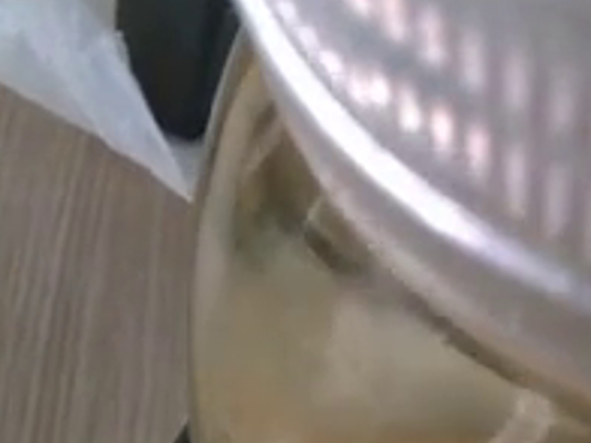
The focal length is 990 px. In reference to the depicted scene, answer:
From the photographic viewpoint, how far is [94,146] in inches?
14.48

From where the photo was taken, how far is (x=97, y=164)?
1.189 feet

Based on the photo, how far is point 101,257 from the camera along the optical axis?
333 mm

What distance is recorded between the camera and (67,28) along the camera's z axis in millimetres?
314

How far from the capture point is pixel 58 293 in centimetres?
31.9

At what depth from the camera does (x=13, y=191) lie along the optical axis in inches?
13.61
